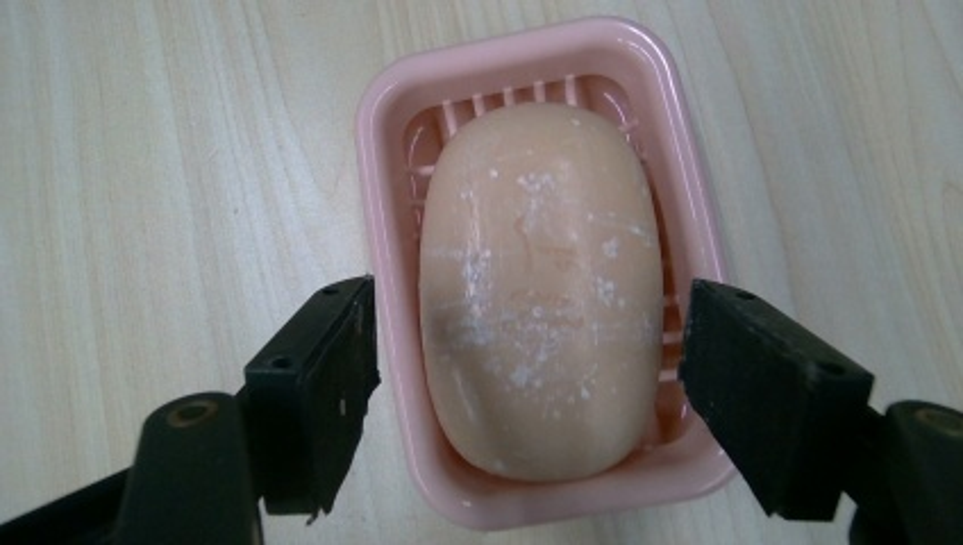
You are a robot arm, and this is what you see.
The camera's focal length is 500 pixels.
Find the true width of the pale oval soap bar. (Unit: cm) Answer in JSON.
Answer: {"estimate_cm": 5.7}
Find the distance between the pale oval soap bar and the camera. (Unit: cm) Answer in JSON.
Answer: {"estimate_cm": 11.0}
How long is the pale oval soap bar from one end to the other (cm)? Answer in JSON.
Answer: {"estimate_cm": 8.9}
